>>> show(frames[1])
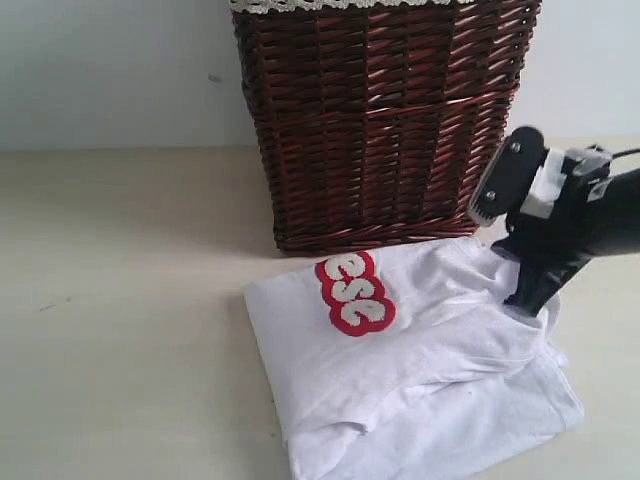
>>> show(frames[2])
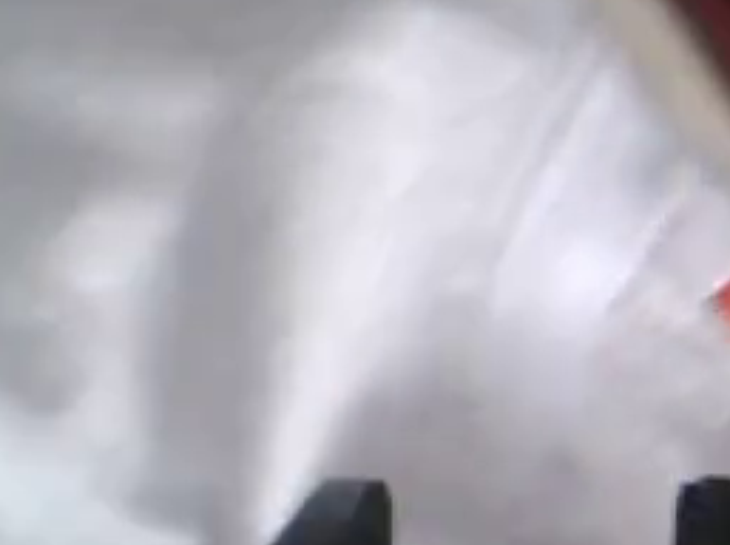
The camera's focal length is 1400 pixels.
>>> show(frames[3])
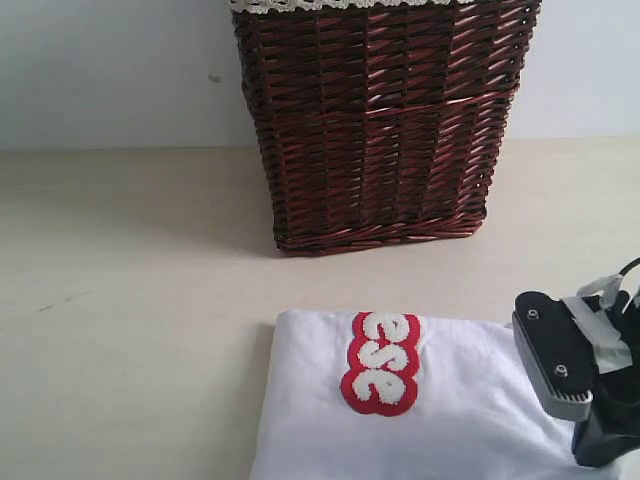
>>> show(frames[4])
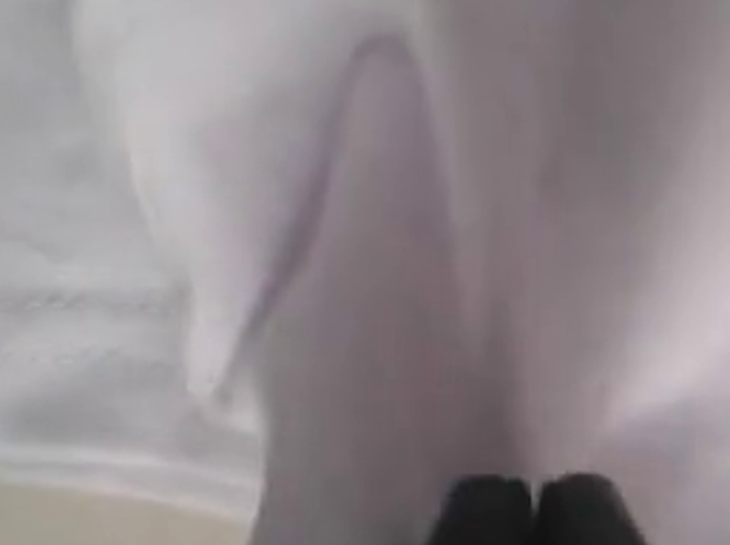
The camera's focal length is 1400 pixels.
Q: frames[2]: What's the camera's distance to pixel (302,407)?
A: That's 22.6 cm.
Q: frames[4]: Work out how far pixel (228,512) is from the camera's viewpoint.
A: Looks like 18.6 cm.
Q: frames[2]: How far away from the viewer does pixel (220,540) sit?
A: Somewhere near 21.9 cm.
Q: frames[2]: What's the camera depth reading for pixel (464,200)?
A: About 23.9 cm.
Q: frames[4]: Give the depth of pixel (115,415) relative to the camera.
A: Maybe 18.3 cm.
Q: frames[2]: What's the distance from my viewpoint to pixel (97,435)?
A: Approximately 21.3 cm.
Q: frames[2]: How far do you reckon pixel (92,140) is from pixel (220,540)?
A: Best guess: 6.3 cm.
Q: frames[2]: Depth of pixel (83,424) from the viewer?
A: I'd estimate 21.2 cm.
